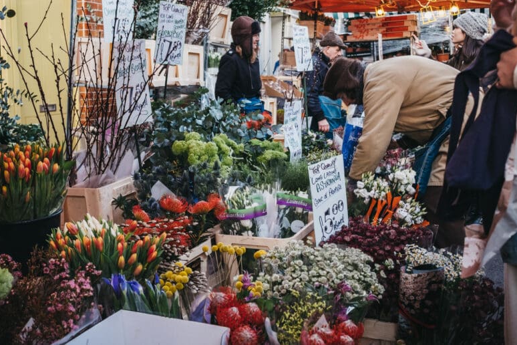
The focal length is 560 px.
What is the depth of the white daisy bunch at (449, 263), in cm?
212.7
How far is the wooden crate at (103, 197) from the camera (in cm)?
274.2
